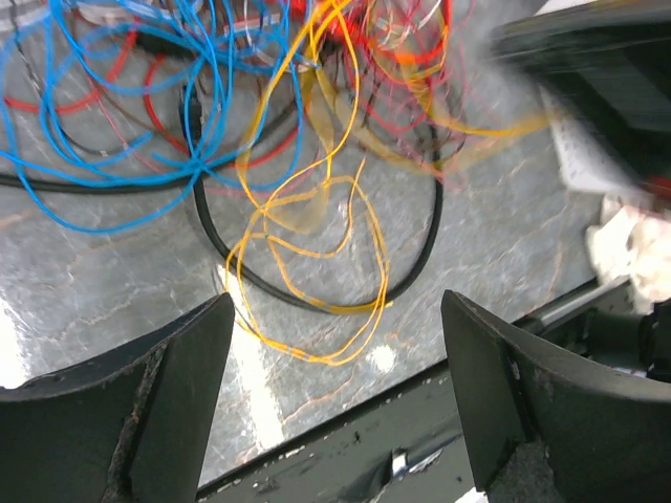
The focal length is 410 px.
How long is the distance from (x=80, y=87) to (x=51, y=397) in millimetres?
228

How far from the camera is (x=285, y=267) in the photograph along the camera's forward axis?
0.949 ft

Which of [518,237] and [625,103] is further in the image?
[518,237]

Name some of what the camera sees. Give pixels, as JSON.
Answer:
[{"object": "black cable", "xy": [201, 215]}]

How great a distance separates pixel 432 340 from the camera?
358 mm

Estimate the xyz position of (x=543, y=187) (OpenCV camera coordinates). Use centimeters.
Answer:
(22.4, -7.3, 45.3)

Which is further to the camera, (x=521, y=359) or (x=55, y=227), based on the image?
(x=55, y=227)

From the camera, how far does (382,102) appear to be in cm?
33.6

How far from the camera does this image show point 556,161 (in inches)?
18.38

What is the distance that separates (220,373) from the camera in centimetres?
13.3

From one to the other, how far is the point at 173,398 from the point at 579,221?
51.3 cm

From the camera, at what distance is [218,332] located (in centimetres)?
13.1

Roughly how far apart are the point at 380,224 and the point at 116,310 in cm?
19.7

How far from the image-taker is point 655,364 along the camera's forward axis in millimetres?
386

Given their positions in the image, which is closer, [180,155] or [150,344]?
[150,344]

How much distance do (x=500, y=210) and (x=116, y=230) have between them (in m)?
0.341

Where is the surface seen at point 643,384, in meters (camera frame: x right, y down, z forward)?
(0.052, 0.023, 0.070)

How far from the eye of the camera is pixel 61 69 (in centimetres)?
22.3
